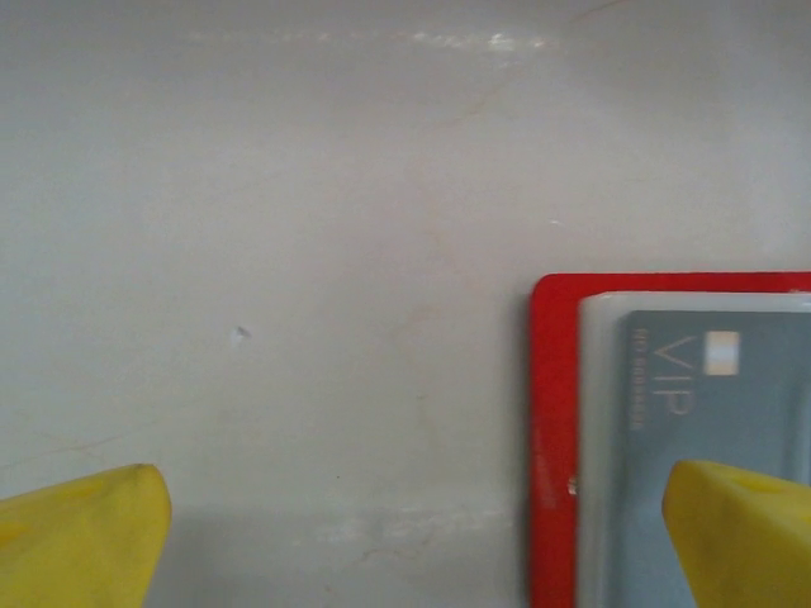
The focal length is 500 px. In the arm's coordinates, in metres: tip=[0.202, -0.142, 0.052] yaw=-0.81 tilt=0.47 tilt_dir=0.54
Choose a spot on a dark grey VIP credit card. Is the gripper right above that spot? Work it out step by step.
Dark grey VIP credit card: pixel (716, 380)
Where the gripper would land: (398, 436)
Gap right in the picture ≈ 0.079 m
Gap up in the picture ≈ 0.015 m
Picture right, in the arm's axes = (cos(yaw), sin(yaw)) = (cos(-0.81), sin(-0.81)) = (0.689, -0.724)
Picture up, in the arm's axes = (-sin(yaw), cos(yaw)) = (0.724, 0.689)
Move = gap right * picture right + gap up * picture up = 0.079 * (0.689, -0.724) + 0.015 * (0.724, 0.689) = (0.065, -0.047) m
Target = tip + move = (0.202, -0.142) + (0.065, -0.047) = (0.267, -0.189) m
Length of the move = sqrt(0.065^2 + (-0.047)^2) = 0.080 m
Lined up (within 0.02 m)? 0.080 >= 0.02, so no
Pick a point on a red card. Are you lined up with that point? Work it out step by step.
Red card: pixel (559, 294)
Where the gripper would land: (398, 436)
Gap right in the picture ≈ 0.044 m
Gap up in the picture ≈ 0.037 m
Picture right, in the arm's axes = (cos(yaw), sin(yaw)) = (cos(-0.81), sin(-0.81)) = (0.689, -0.724)
Picture up, in the arm's axes = (-sin(yaw), cos(yaw)) = (0.724, 0.689)
Move = gap right * picture right + gap up * picture up = 0.044 * (0.689, -0.724) + 0.037 * (0.724, 0.689) = (0.057, -0.006) m
Target = tip + move = (0.202, -0.142) + (0.057, -0.006) = (0.259, -0.148) m
Length of the move = sqrt(0.057^2 + (-0.006)^2) = 0.057 m
Lined up (within 0.02 m)? 0.057 >= 0.02, so no
